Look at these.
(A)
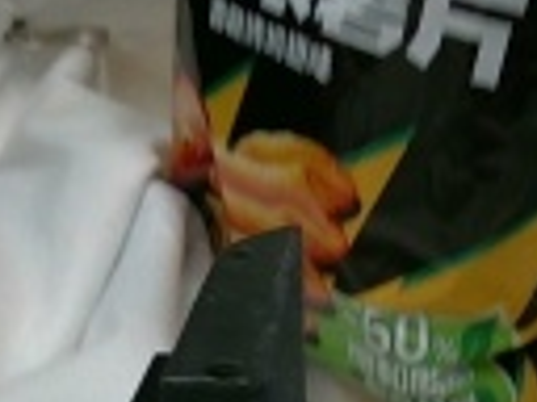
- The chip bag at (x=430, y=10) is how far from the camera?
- Approximately 177 mm.
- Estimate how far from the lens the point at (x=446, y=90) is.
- Approximately 179 mm.
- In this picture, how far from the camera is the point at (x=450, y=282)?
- Approximately 193 mm.
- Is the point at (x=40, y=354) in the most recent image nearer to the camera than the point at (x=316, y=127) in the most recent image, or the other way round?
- The point at (x=316, y=127) in the most recent image.
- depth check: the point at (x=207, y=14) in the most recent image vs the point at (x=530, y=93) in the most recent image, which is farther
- The point at (x=207, y=14) in the most recent image.
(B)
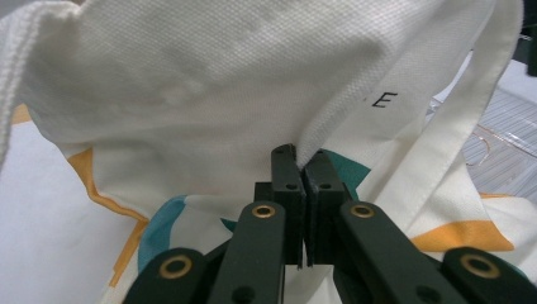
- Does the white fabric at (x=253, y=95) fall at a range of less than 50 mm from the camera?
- No.
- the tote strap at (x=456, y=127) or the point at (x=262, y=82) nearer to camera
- The point at (x=262, y=82).
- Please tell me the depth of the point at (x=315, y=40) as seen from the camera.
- Approximately 85 mm.
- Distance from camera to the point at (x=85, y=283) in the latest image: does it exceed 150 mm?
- Yes.
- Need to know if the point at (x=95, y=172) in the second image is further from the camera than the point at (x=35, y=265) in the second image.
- No.
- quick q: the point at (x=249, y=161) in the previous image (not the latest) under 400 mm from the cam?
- Yes.
